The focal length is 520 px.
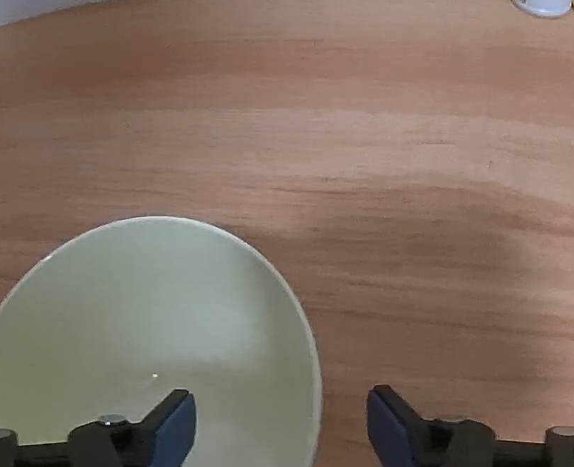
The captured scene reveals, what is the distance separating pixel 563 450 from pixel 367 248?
0.146 metres

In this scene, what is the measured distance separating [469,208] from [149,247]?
13.5cm

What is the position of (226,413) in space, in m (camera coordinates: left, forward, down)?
(0.020, 0.164, 0.059)

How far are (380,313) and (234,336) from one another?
6.8 centimetres

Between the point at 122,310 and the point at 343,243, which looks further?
the point at 343,243

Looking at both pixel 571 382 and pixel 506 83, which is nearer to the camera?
pixel 571 382

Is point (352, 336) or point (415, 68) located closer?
point (352, 336)

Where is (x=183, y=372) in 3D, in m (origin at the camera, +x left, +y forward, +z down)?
(0.035, 0.172, 0.047)

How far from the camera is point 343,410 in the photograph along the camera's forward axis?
0.615 ft

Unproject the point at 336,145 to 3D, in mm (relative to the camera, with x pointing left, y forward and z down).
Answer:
(-24, 253, -43)

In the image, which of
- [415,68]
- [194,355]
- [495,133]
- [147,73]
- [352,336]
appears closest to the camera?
[194,355]

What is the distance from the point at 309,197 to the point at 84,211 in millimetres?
122

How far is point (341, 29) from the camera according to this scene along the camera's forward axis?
0.300m

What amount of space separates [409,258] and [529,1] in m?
0.189

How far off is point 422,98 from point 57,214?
8.04 inches

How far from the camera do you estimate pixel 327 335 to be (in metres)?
0.204

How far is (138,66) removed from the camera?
1.065 ft

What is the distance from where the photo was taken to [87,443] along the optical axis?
8.3cm

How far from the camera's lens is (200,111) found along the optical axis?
0.287 m

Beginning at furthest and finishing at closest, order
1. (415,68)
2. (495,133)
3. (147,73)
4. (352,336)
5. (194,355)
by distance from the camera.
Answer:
(147,73) → (415,68) → (495,133) → (352,336) → (194,355)

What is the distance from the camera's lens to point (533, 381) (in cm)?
17.6

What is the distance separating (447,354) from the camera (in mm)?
189

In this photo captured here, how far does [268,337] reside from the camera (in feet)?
0.485
